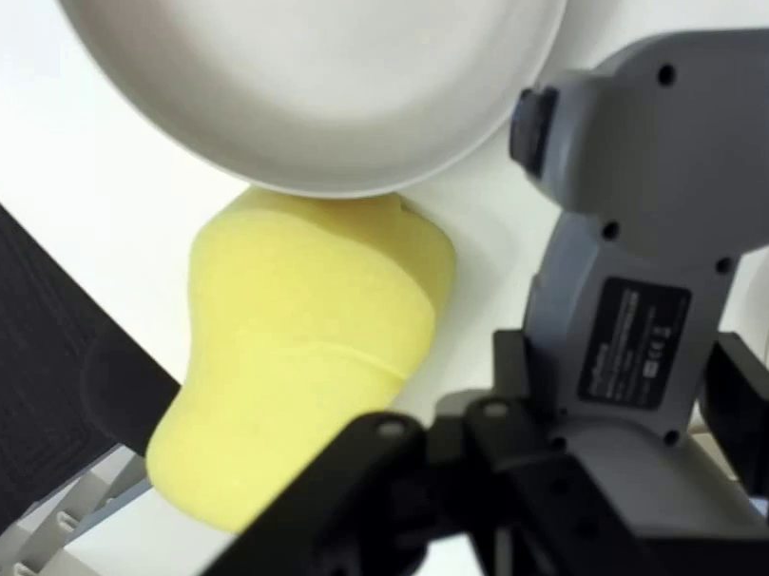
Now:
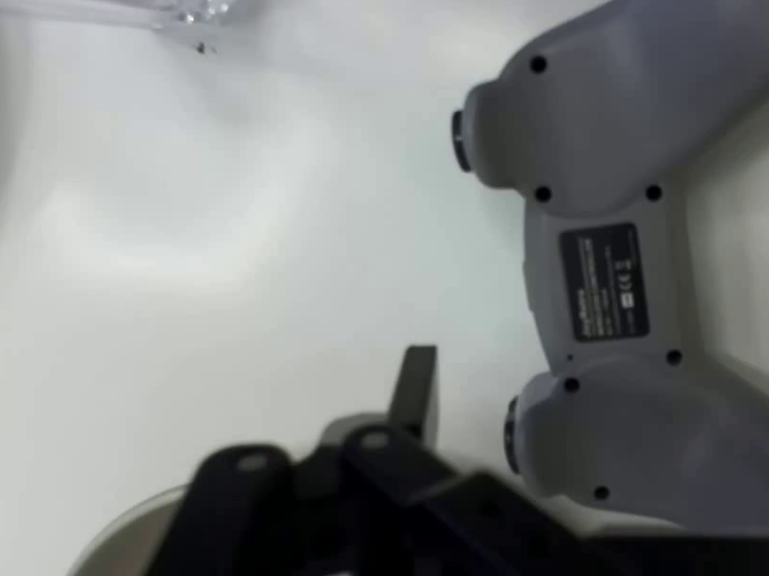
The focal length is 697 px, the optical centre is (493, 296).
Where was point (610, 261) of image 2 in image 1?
moved
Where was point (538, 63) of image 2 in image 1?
moved
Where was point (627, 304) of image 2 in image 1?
moved
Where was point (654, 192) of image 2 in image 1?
moved
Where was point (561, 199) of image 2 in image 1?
moved
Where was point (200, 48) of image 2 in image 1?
out of view
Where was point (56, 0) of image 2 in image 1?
out of view
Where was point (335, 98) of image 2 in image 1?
out of view
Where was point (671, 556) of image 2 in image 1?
on the gripper
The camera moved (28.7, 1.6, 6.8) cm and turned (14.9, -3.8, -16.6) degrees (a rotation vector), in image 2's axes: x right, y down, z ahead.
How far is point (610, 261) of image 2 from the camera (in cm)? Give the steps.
In image 1: it moved, so can't triangulate
Estimated depth ~ 17.8 cm
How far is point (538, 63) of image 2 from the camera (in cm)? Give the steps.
In image 1: it moved, so can't triangulate
Estimated depth ~ 16.8 cm
